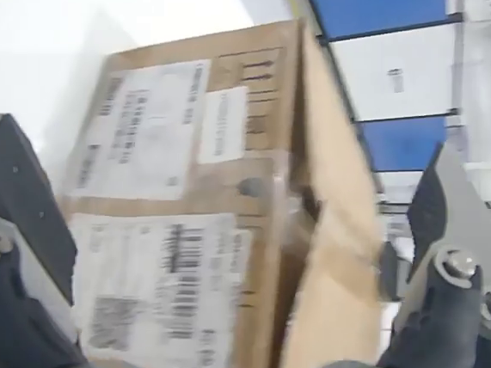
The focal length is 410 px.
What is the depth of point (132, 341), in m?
0.227
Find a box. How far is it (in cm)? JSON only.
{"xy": [217, 197], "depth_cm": 23.9}
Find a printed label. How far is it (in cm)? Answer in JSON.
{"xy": [224, 108], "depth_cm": 25.9}
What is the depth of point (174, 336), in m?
0.219
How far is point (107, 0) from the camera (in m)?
0.342
